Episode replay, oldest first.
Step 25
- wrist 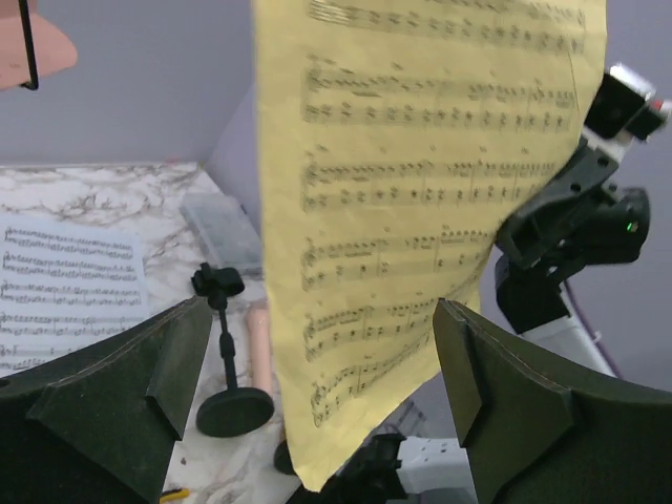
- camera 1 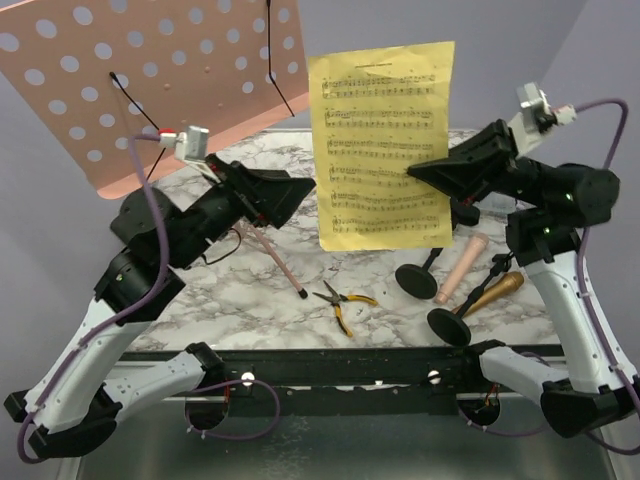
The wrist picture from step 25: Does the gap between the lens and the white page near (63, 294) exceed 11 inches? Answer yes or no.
Yes
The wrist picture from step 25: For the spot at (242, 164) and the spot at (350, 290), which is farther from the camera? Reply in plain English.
Of the spot at (242, 164) and the spot at (350, 290), the camera is farther from the spot at (242, 164).
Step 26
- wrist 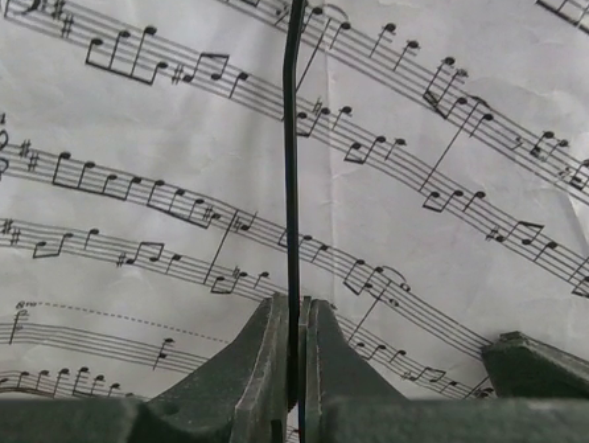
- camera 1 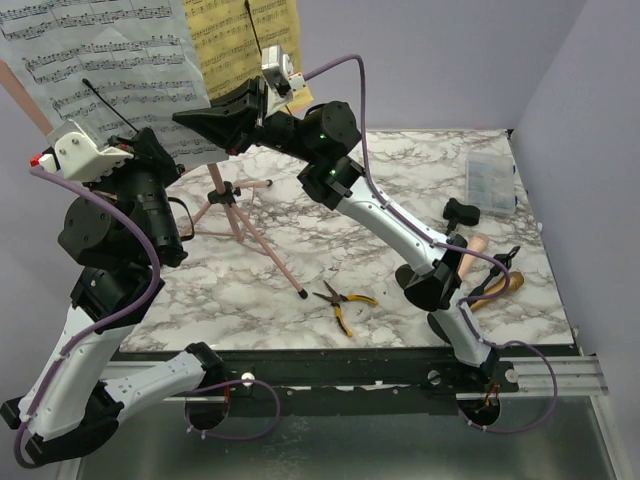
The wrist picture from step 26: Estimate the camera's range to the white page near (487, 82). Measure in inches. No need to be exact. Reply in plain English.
Relative to the camera, the white page near (487, 82) sits at a depth of 5 inches.
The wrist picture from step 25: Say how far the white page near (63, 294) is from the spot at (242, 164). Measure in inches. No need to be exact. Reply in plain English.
The direct distance between the white page near (63, 294) and the spot at (242, 164) works out to 21 inches.
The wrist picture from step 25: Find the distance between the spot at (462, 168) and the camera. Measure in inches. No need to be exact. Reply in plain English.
Seen from the camera, the spot at (462, 168) lies at a depth of 9 inches.
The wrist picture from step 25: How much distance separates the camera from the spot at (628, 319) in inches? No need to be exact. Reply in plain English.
From where the picture was taken, the spot at (628, 319) is about 27 inches away.
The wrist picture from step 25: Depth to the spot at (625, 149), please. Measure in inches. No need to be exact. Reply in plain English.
As far as I can tell, the spot at (625, 149) is 13 inches from the camera.
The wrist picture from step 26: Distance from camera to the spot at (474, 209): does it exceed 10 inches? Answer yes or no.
No
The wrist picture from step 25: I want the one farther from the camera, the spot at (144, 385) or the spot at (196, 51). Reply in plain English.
Measured from the camera, the farther of the spot at (144, 385) and the spot at (196, 51) is the spot at (196, 51).
